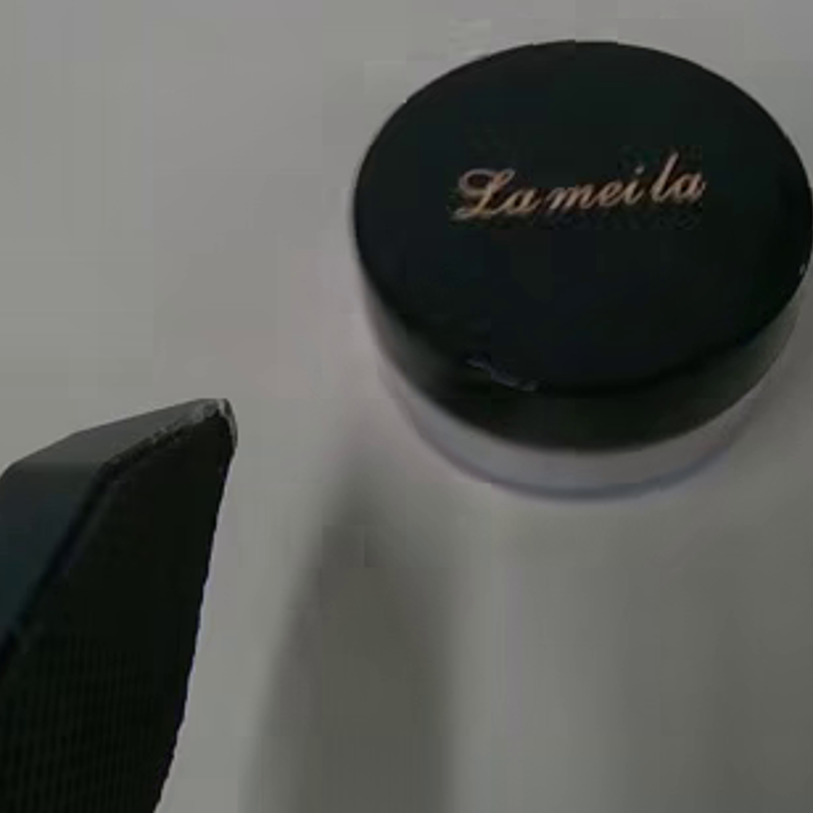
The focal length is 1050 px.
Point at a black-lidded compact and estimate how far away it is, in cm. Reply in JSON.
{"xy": [587, 212], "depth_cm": 11.8}
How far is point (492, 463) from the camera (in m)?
0.124
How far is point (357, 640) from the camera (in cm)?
12.0
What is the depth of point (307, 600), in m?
0.123
